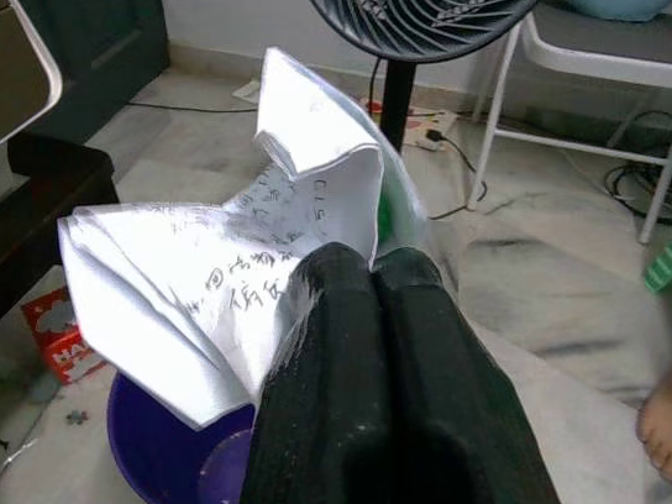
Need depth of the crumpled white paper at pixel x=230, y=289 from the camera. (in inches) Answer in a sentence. The camera is 4.5in from the crumpled white paper at pixel x=230, y=289.
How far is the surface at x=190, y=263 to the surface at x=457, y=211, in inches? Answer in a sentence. My estimate is 43.0in.
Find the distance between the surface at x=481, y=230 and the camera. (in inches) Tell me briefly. About 44.1in from the camera.
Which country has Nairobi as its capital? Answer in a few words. Kenya
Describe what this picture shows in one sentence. A black gripper holds a crumpled white sheet with dark writing over a purple bin, with a black fan and a white-framed chair on the floor behind.
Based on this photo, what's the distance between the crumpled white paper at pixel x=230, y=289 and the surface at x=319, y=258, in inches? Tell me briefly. ~1.3in
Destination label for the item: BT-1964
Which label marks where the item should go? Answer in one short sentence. The item should go to BT-1964.
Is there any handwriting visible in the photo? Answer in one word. Yes
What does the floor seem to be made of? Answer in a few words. Marble or marble-look tile
